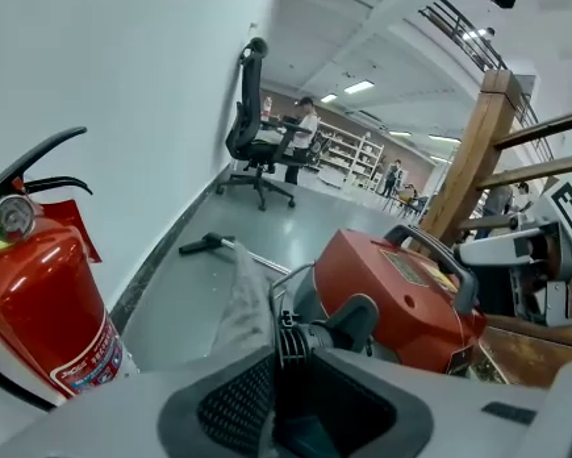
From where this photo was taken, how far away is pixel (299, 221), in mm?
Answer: 1470
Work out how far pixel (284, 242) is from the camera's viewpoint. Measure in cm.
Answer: 110.2
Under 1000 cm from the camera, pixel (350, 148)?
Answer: yes
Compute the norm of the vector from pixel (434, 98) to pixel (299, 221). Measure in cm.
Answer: 426.7
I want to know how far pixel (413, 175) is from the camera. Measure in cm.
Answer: 489.8
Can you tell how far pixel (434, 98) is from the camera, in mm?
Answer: 3128
